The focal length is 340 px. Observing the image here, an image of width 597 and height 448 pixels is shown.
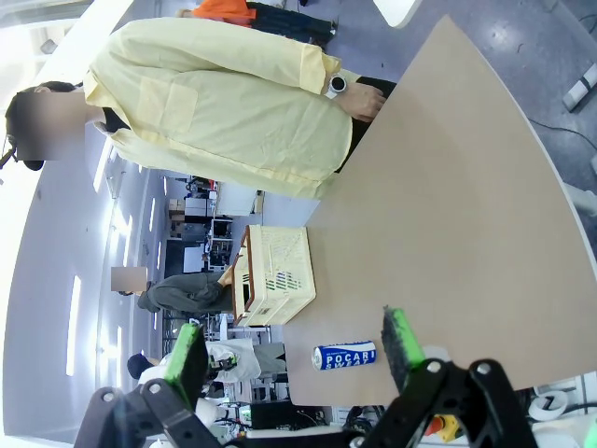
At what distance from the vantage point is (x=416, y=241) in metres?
0.58

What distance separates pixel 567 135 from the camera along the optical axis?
78.3 centimetres

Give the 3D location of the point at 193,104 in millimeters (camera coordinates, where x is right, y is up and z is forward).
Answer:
(-219, 286, 689)

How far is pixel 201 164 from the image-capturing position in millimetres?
810

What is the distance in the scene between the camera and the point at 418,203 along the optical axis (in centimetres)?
57.5

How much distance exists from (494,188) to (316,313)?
707 millimetres

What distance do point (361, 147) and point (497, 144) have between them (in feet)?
1.41

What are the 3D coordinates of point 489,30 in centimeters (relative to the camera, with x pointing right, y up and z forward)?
(80.7, 84.2, 105.7)

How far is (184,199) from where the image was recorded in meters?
5.04

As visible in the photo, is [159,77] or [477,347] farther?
[159,77]

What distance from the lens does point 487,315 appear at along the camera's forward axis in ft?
1.32

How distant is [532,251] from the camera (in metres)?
0.34

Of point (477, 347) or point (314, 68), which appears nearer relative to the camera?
point (477, 347)

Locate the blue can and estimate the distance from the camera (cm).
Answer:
[345,355], 65.1 cm

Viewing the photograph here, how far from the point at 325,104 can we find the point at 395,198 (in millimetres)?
280

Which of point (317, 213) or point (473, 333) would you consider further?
point (317, 213)

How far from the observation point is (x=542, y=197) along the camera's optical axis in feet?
1.07

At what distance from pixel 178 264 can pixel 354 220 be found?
15.368 feet
